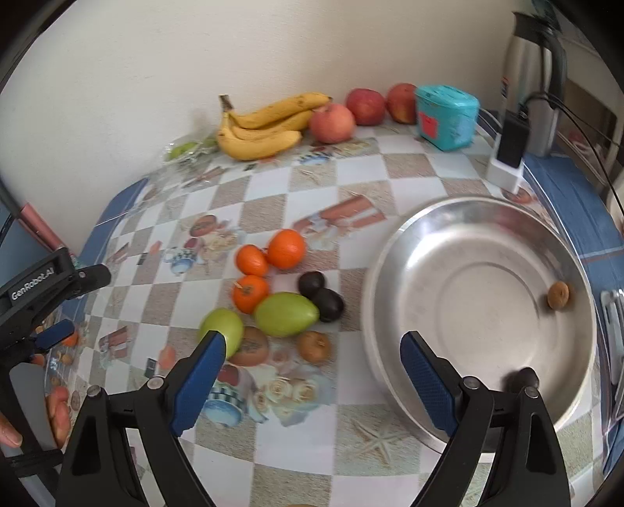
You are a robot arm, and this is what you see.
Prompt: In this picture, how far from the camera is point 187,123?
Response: It's 46.2 centimeters away.

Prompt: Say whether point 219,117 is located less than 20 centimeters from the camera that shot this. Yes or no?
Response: No.

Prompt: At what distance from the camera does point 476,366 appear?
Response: Depth: 14.0 centimeters.

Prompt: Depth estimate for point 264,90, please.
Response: Somewhere near 40.6 centimeters.

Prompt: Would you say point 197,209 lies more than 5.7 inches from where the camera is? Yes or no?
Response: Yes.

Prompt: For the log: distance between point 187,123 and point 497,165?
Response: Just about 61.8 centimeters.

